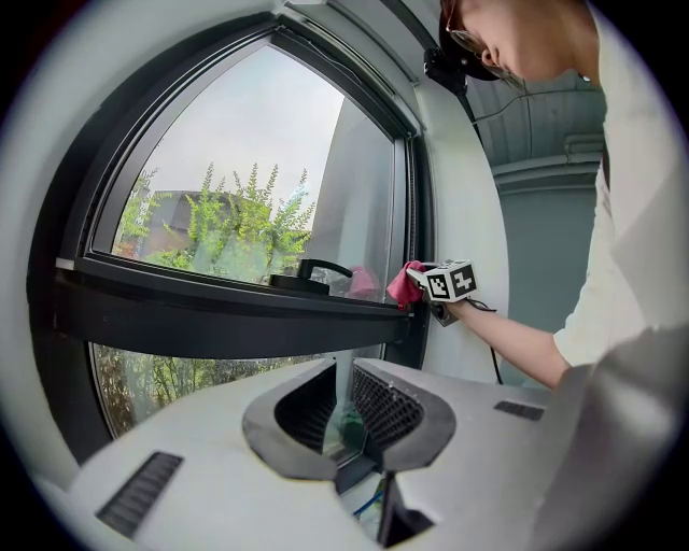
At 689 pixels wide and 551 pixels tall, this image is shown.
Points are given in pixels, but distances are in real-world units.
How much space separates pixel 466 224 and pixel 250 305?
1.974 ft

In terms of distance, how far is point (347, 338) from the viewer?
30.9 cm

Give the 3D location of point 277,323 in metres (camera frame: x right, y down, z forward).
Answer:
(-0.092, 0.063, 0.216)

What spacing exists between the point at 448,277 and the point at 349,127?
624mm

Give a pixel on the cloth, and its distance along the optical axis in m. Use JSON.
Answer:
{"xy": [405, 283], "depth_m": 0.448}

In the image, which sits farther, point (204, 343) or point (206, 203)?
point (206, 203)

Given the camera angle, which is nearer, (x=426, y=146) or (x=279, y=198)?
(x=279, y=198)

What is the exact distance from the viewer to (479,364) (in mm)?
340

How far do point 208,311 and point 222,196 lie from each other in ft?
0.789

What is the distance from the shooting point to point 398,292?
0.451 meters

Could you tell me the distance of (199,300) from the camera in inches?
5.89

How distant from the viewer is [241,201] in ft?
0.937

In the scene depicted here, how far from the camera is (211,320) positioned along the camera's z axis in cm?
15.9

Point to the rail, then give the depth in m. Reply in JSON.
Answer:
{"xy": [214, 313], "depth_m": 0.162}

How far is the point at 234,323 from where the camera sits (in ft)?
0.581

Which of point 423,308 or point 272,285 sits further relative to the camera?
point 423,308

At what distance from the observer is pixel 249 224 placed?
30.2 cm

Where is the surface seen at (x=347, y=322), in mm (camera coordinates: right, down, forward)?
(8, 84, 307)

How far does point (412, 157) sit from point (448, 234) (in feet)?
1.136
